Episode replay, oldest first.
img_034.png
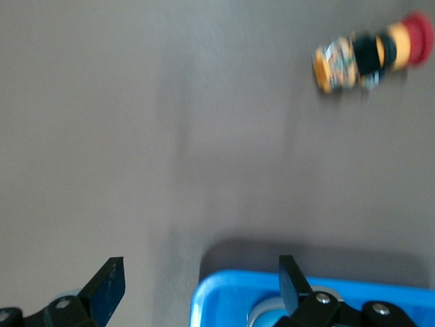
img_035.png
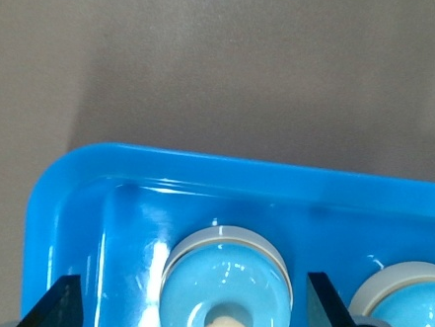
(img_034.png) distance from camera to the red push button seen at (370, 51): 19.4 cm
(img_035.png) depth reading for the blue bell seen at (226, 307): 15.3 cm
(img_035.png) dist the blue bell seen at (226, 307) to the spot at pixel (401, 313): 8.0 cm
